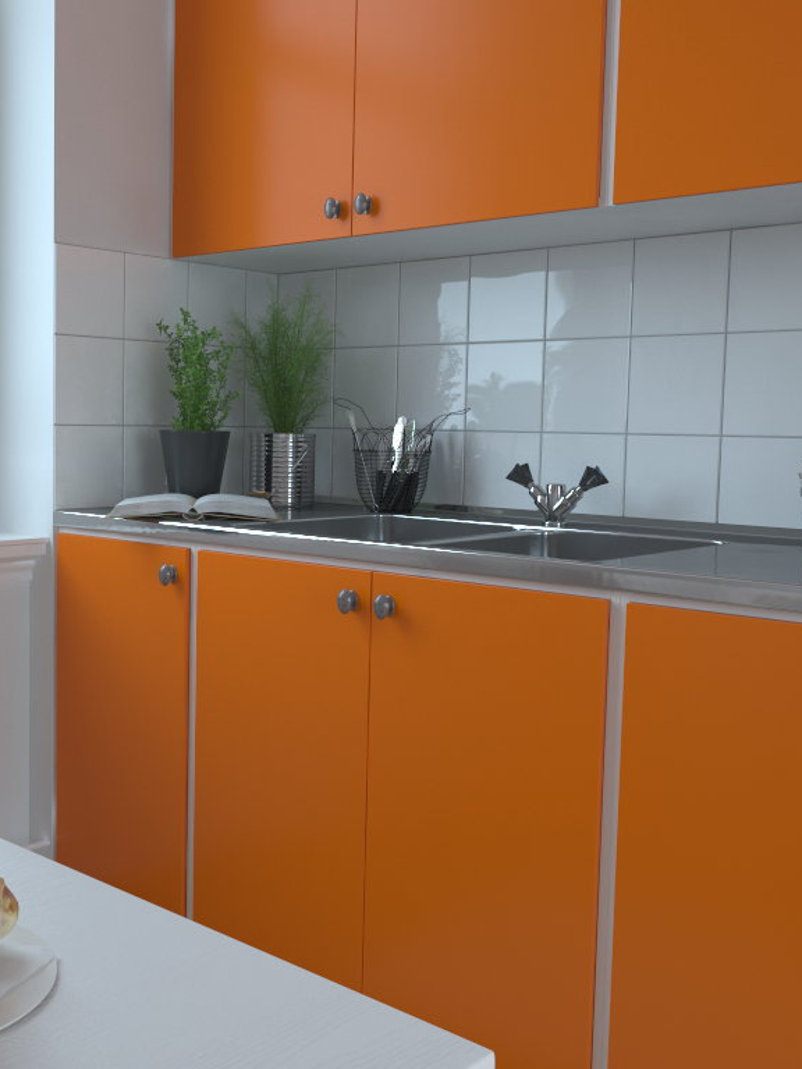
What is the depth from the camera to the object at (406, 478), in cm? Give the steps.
Opposite edges: (403, 451), (403, 513)
Actual size across the line of sight ≈ 13.4 cm
Size in pixels = 513 - 451 = 62 px
Focal length ≈ 1230 px
Distance = focal length · actual size / size in pixels = 1230 · 13.4 / 62 = 265.8 cm
